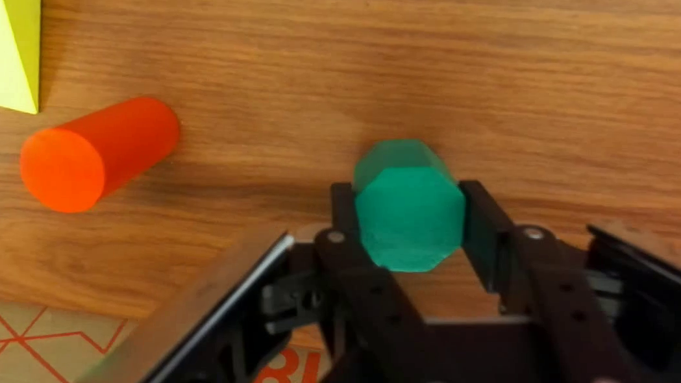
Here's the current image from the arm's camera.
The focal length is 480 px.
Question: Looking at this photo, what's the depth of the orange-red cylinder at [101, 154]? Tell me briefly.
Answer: About 164 mm from the camera.

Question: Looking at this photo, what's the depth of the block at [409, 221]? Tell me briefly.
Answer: About 162 mm from the camera.

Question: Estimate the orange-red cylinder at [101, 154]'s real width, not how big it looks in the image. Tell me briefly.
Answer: Something like 30 mm.

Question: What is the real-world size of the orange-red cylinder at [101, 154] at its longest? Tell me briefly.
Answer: It comes to about 70 mm.

